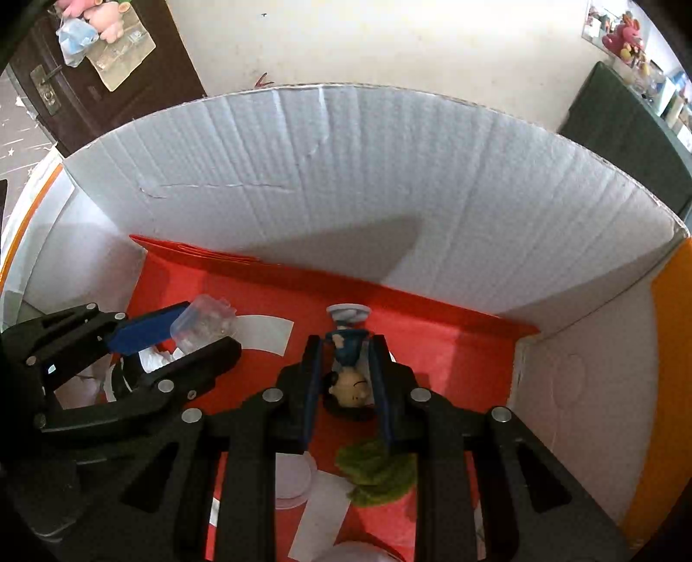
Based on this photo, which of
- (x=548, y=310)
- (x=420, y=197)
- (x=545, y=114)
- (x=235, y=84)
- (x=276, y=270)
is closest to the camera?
(x=420, y=197)

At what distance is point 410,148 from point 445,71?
1.067m

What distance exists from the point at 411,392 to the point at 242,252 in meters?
0.092

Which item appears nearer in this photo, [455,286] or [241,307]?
[455,286]

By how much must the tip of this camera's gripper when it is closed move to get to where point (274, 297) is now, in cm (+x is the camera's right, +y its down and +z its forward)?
(-3.8, -2.6, 0.8)

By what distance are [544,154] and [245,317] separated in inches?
5.59

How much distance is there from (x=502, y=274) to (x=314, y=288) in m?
0.083

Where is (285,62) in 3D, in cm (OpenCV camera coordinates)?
(-24.0, -87.4, 81.2)

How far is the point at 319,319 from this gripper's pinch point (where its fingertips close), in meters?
0.020

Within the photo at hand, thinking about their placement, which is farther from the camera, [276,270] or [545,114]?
[545,114]

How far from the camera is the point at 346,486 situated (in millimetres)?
96

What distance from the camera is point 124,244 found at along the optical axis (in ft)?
0.454

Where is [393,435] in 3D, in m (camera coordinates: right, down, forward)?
(0.014, 0.043, 0.063)

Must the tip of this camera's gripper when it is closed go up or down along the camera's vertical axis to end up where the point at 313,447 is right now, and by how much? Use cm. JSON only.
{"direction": "down", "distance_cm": 4.4}

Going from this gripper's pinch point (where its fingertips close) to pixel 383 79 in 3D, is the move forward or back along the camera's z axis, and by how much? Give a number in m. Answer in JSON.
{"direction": "forward", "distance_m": 0.701}

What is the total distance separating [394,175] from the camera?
57mm

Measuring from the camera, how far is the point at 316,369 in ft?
0.306

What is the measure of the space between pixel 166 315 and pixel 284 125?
128 millimetres

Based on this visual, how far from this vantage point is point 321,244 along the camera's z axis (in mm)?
92

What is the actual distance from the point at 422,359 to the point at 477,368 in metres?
0.028

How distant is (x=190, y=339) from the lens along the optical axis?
0.126 m

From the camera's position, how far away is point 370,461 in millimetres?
87

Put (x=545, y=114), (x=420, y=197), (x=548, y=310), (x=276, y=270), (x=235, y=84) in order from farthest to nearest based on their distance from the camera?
(x=235, y=84), (x=545, y=114), (x=276, y=270), (x=548, y=310), (x=420, y=197)

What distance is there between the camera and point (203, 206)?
8.9 centimetres

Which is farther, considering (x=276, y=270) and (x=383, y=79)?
(x=383, y=79)

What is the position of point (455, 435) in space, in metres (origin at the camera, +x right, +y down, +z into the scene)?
(0.029, 0.041, 0.056)

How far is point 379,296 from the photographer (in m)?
0.114
